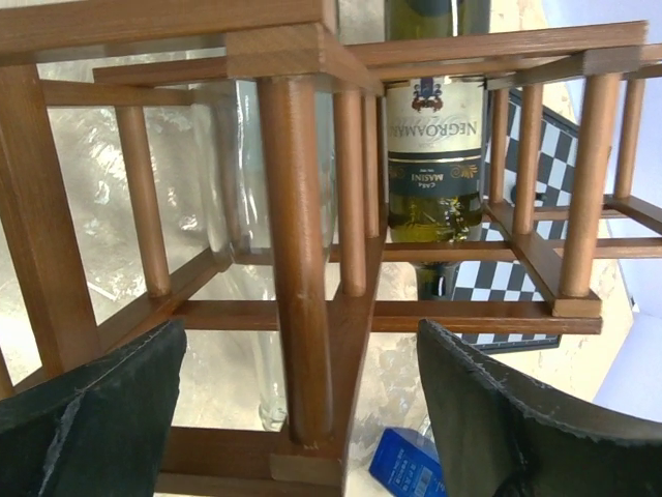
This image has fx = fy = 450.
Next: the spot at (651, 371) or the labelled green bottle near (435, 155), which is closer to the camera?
The labelled green bottle near (435, 155) sits closer.
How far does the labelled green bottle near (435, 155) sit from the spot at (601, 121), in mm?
approx 142 millimetres
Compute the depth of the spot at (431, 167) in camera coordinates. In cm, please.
The depth is 32.1 centimetres.
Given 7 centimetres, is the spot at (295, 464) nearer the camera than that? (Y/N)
N
